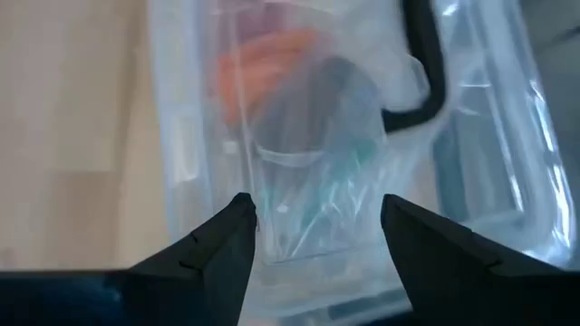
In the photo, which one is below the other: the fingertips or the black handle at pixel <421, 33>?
the fingertips

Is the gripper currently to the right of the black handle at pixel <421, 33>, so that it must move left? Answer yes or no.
no

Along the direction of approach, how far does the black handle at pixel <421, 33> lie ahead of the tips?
23.0 centimetres

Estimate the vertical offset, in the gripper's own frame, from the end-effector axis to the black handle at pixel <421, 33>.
up by 7.4 centimetres

